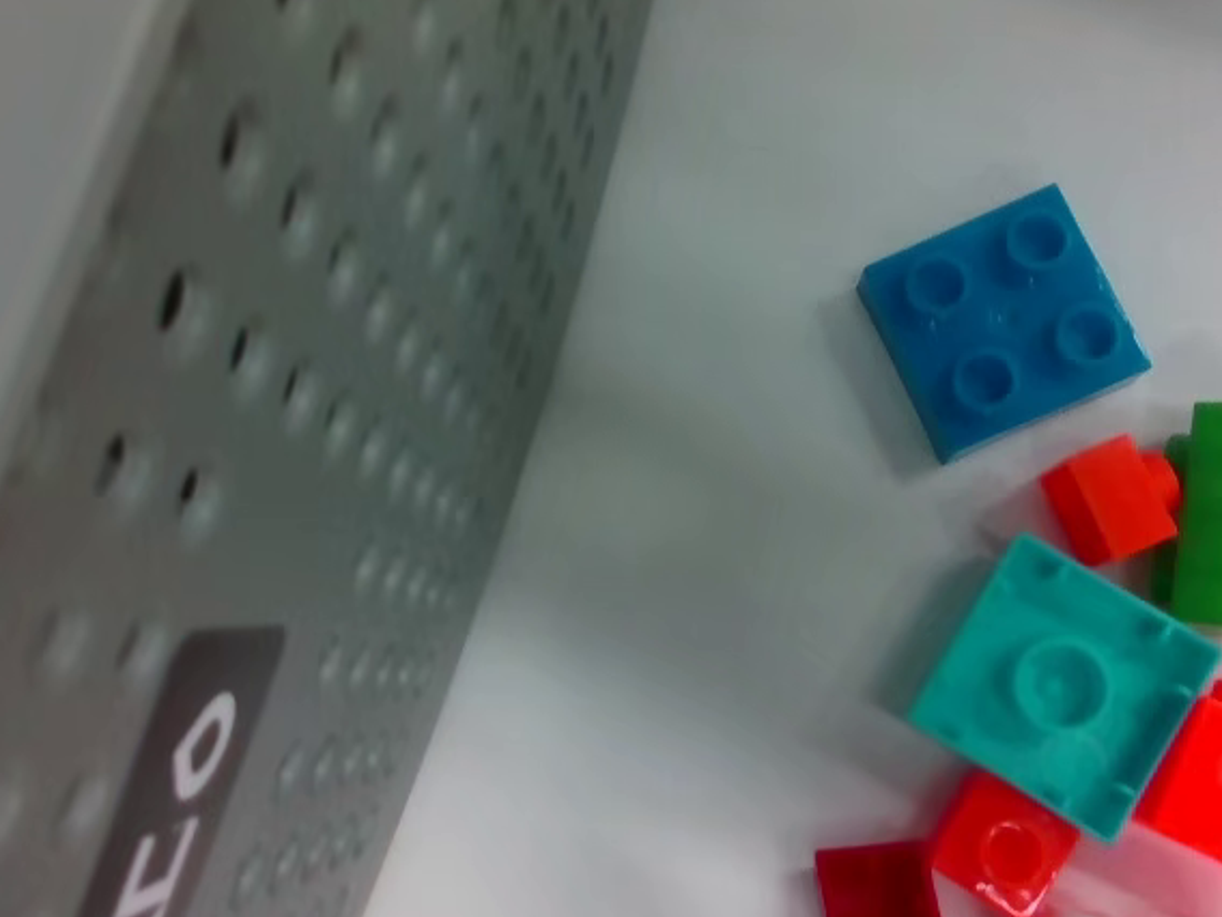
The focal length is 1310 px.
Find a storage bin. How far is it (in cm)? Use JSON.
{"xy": [293, 375], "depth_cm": 9.4}
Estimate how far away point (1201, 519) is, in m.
0.181
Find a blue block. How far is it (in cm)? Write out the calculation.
Location: (1003, 317)
Edge pixels: (898, 372), (1104, 273)
Size in pixels = √((1104 - 898)² + (372 - 273)²) = 229 px
True size ≈ 3.2 cm
Depth = focal length · true size / size in pixels = 1310 · 3.2 / 229 = 18.3 cm
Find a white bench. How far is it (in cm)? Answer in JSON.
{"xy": [702, 595], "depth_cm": 19.7}
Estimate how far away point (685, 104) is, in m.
0.209
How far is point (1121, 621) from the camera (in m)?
0.183
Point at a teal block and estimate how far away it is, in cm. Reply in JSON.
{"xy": [1061, 685], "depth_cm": 18.3}
